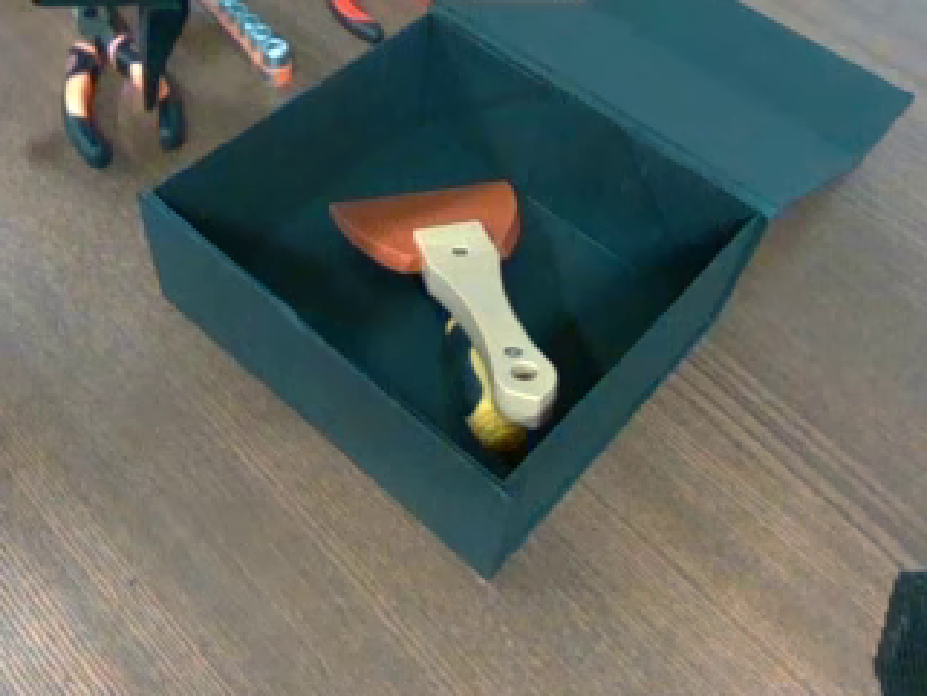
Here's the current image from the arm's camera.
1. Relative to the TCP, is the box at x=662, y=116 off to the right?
yep
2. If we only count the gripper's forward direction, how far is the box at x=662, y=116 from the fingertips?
Close to 14.8 in.
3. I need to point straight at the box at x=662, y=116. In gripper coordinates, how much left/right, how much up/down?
Shift 4.4 in right and 1.9 in down.
